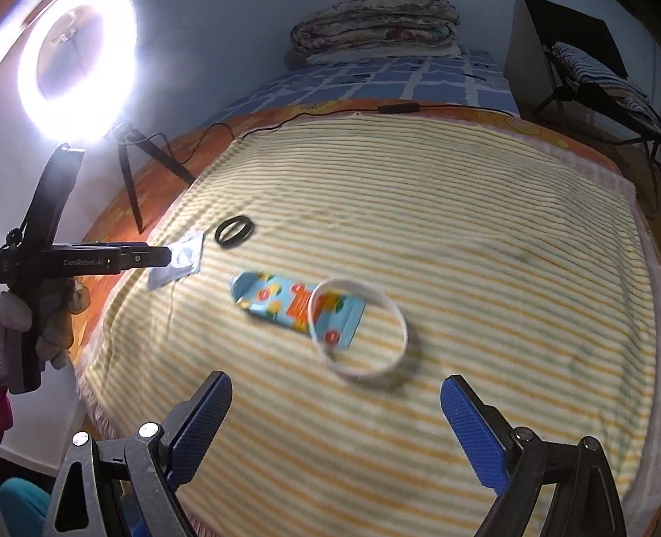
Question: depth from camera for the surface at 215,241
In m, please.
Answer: 0.265 m.

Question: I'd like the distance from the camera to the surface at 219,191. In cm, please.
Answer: 34.0 cm.

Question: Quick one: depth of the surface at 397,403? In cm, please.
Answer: 14.3 cm.

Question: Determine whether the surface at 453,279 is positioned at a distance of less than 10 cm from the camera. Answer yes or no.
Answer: No.

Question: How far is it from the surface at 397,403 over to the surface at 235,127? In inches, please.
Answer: 25.7 in.

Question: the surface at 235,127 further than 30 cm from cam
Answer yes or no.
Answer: Yes.

